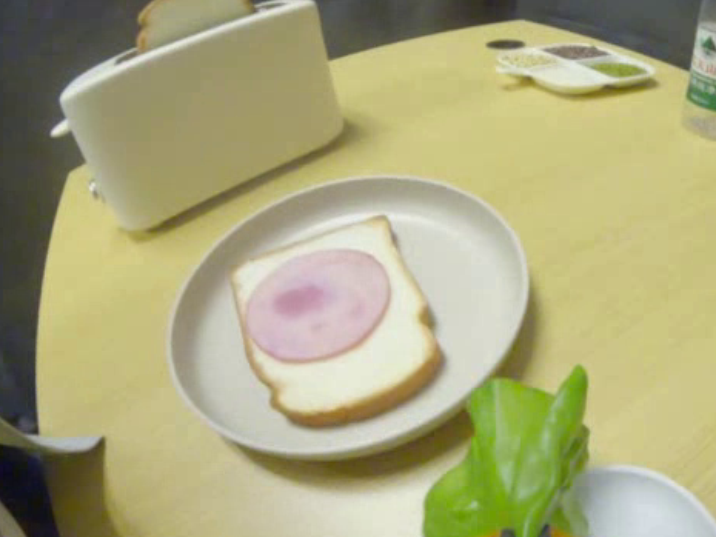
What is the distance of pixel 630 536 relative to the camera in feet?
0.50

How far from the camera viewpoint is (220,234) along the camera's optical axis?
39.8cm

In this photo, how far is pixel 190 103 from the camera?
36.5cm

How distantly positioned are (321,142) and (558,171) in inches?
8.23

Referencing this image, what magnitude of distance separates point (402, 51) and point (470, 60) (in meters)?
0.13

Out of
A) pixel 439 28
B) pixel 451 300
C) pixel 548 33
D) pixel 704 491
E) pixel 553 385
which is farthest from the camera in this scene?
pixel 439 28

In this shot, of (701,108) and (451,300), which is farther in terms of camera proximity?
(701,108)

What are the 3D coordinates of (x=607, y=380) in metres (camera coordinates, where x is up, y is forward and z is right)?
(-0.064, 0.223, 0.123)

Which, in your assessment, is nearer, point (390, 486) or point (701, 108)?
point (390, 486)

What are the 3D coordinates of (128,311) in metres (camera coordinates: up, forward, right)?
(-0.028, 0.360, -0.180)

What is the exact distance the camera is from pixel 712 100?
351 mm

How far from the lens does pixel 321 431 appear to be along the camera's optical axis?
0.23m

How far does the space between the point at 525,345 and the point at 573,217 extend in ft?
0.42

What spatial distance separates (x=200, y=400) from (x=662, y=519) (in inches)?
8.91

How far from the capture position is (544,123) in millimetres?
438

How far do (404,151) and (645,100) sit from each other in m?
0.28

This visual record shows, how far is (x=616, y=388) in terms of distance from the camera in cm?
21.9

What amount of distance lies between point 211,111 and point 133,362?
0.713 ft

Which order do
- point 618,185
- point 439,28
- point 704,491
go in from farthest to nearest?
point 439,28, point 618,185, point 704,491

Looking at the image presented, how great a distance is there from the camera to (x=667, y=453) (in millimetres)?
183

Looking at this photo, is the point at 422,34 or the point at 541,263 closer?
the point at 541,263

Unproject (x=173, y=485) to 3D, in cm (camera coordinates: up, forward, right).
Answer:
(-12.3, 24.0, -11.0)

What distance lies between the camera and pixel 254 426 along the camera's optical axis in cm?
23.6
